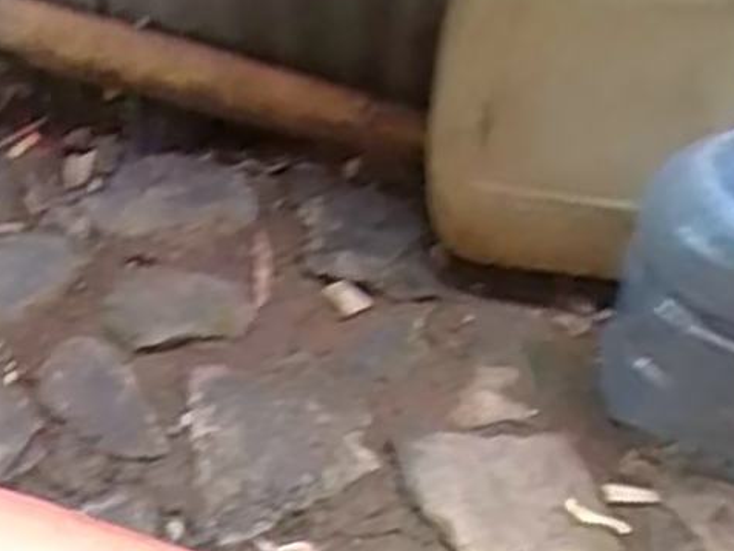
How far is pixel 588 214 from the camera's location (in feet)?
3.795

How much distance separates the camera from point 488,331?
45.75 inches

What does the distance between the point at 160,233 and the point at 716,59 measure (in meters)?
0.579

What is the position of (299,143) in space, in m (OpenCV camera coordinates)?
(-0.085, -0.156, 1.334)

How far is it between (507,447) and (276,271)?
32.5 centimetres

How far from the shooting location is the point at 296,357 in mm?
1104

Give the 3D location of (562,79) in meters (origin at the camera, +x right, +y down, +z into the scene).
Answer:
(0.174, -0.177, 1.065)

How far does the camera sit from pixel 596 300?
3.926 ft

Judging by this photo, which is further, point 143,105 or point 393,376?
point 143,105

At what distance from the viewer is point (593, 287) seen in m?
1.195

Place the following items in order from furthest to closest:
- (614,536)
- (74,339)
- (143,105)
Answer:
(143,105)
(74,339)
(614,536)

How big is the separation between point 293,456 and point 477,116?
0.380 metres

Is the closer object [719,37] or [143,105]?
[719,37]

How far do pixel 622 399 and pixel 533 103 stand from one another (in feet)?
0.966

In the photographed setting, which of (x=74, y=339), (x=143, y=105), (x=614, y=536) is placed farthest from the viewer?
(x=143, y=105)

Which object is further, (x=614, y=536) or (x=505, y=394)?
(x=505, y=394)

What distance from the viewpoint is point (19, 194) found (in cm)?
123.4

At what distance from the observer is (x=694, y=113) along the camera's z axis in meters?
1.095

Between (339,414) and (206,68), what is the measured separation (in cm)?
49.0

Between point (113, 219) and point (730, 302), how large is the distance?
0.639 meters

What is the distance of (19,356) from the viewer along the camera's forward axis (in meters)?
1.056

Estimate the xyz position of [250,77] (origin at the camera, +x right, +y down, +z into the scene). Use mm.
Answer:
(-140, -229, 1297)

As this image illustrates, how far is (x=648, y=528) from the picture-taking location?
97.6 cm
